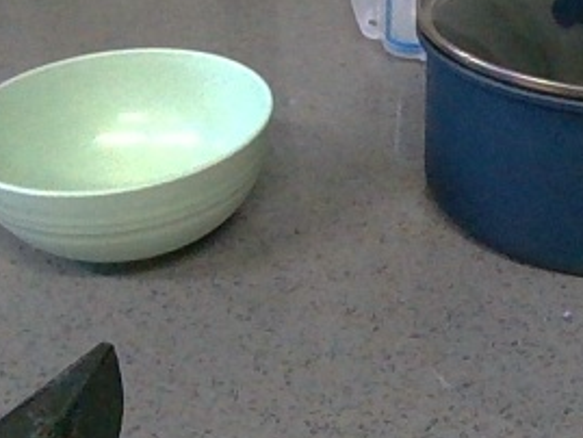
Query: depth from camera for the spot at pixel (343, 85)
Give it in millimetres. A rough figure will do. Format: JSON
Result: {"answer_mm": 528}
Query: Okay, the spot at pixel (193, 29) versus the spot at pixel (525, 295): which one's closer to the camera? Format: JSON
Result: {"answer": "spot at pixel (525, 295)"}
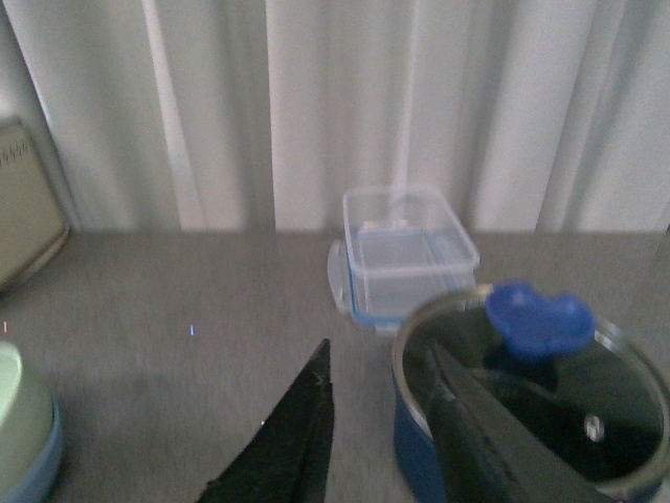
Query: depth from camera for the spot at pixel (299, 337)
Give it in millimetres. A rough figure will do. Format: JSON
Result: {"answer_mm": 458}
